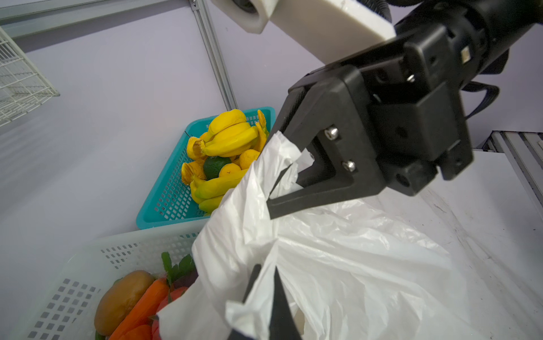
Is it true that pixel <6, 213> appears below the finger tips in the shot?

No.

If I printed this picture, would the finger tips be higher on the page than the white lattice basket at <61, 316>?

Yes.

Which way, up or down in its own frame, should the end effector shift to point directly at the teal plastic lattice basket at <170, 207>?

In the end effector's frame, pointing straight at the teal plastic lattice basket at <170, 207> requires the gripper to move down.

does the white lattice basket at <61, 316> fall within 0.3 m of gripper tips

no

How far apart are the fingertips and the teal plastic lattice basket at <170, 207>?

The fingertips are 0.38 m from the teal plastic lattice basket at <170, 207>.

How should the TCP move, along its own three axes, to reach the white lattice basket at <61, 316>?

In the gripper's frame, the offset from the fingertips to the white lattice basket at <61, 316> is 0.31 m left, 0.23 m down and 0.10 m forward.

